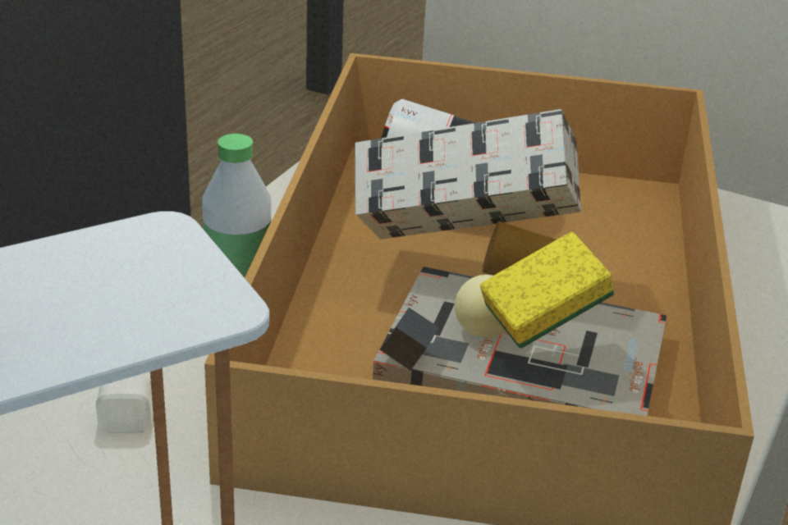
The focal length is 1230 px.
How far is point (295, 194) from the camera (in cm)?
114.3
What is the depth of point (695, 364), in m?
1.127
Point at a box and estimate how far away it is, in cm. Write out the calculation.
Position in the image: (468, 175)
Opposite edges: (355, 190), (577, 159)
Apparent size = √((577 - 355)² + (190 - 159)²) = 224 px
Physical size ≈ 20.8 cm
Depth = focal length · physical size / apparent size = 1230 · 20.8 / 224 = 114.2 cm
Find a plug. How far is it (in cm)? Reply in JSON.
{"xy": [125, 405], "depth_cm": 99.9}
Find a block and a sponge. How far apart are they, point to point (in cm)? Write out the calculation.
Block: at (410, 339), depth ≈ 104.4 cm
Sponge: at (547, 289), depth ≈ 102.7 cm
Offset in the image plane ≈ 12.2 cm
Depth offset = 104.4 - 102.7 = 1.7 cm
Distance = √(offset in the image plane² + depth offset²) = √(12.2² + 1.7²) = 12.3 cm
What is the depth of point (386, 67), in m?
1.403
